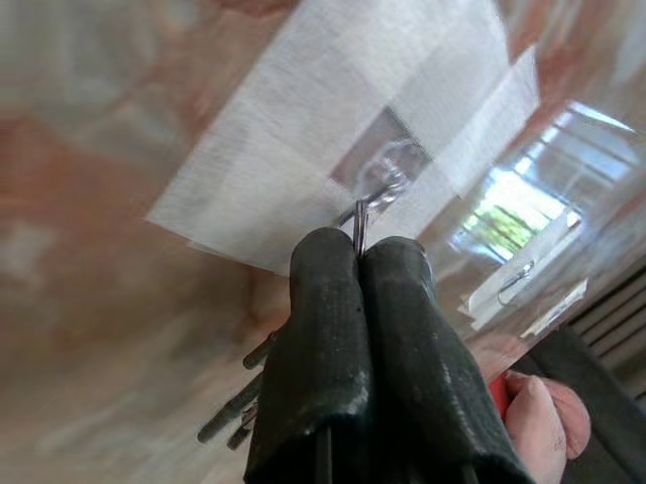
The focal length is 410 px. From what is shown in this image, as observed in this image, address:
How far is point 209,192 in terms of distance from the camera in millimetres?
99

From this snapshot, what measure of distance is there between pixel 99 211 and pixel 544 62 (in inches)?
5.48

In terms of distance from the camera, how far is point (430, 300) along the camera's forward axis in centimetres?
7.1

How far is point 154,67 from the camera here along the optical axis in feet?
0.249

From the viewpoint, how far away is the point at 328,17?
86mm

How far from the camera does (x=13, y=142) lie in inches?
2.82

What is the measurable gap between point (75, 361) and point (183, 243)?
0.156ft

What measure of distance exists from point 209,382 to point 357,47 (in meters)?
0.127

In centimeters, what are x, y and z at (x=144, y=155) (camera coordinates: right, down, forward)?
(-3.9, -1.8, 8.6)

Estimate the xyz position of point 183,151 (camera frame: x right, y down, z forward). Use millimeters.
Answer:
(-32, -19, 89)

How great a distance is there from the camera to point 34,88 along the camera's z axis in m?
0.068

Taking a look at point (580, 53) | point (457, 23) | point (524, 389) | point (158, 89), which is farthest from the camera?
point (524, 389)

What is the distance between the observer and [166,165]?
9.0 cm

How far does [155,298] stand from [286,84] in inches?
2.65

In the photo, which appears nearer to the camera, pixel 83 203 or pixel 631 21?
pixel 83 203

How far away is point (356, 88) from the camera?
10.2 cm

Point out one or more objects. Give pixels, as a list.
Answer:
- clear hook (389, 182)
- thin metal key ring (360, 230)

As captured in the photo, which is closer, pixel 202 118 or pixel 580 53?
pixel 202 118
